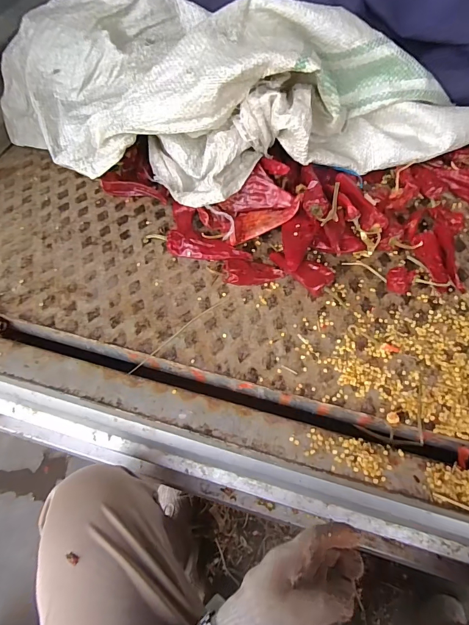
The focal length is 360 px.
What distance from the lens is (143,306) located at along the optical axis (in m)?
0.373

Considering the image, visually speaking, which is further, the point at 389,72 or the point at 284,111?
the point at 389,72

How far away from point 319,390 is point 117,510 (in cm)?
25.5

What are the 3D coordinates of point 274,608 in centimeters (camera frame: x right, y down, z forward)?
(3.3, 24.8, 30.4)

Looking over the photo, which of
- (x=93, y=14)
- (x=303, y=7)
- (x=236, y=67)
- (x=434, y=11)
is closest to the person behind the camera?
(x=236, y=67)

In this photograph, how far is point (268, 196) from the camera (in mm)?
407

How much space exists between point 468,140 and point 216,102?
305mm

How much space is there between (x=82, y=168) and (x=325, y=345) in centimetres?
32.2

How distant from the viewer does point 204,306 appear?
0.371 meters

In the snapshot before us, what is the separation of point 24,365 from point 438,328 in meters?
0.403

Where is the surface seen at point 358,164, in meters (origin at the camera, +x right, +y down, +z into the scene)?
(0.153, -0.182, 0.447)

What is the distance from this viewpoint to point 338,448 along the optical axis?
1.013 feet

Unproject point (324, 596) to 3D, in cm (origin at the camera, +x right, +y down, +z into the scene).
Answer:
(7.6, 24.1, 30.8)

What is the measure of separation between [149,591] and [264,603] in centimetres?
12.8

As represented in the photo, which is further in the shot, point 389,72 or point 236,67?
point 389,72

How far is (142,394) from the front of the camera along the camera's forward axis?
0.336 metres

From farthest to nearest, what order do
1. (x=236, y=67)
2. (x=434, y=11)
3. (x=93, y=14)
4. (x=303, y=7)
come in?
(x=434, y=11)
(x=93, y=14)
(x=303, y=7)
(x=236, y=67)

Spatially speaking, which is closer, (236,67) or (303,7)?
(236,67)

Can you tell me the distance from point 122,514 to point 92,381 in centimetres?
16.0

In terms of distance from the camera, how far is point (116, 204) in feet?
1.475

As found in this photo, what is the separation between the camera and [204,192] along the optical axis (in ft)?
1.294

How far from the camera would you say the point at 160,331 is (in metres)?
0.356

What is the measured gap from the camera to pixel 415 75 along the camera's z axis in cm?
40.4
